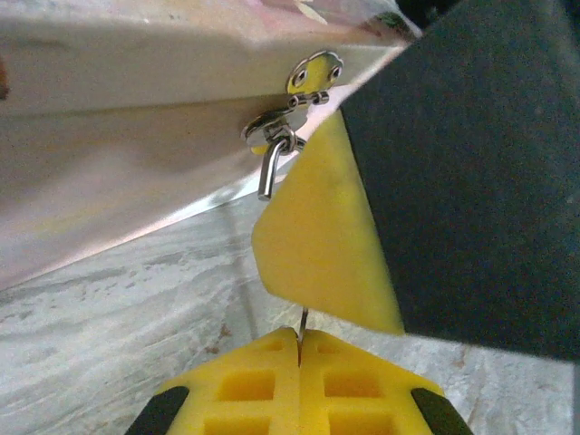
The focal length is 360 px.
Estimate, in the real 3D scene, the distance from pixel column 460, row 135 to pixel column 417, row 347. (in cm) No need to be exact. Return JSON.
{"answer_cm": 15}
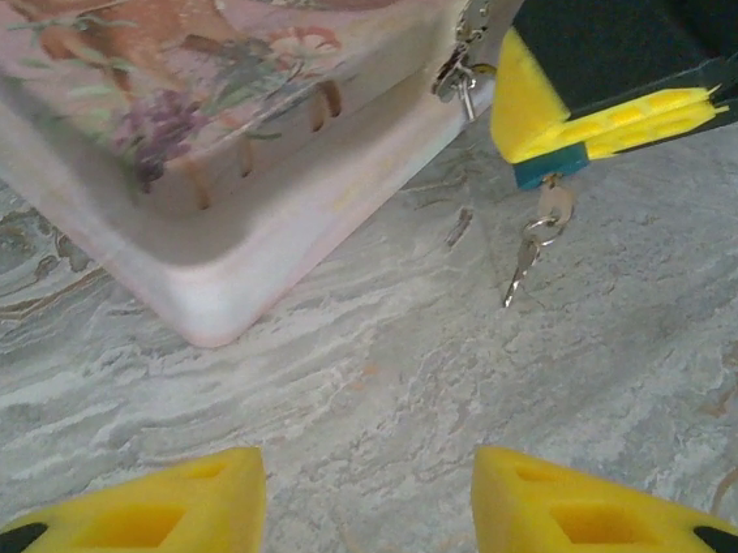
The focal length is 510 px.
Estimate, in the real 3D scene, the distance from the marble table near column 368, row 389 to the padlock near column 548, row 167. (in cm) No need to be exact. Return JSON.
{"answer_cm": 10}
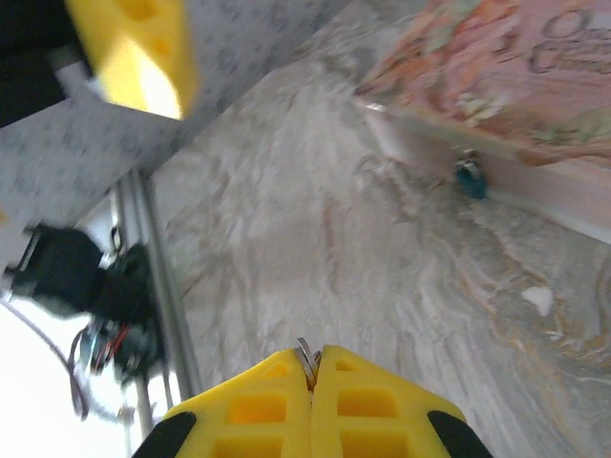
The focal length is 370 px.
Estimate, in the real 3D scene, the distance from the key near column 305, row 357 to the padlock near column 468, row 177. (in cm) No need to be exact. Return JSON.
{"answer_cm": 26}
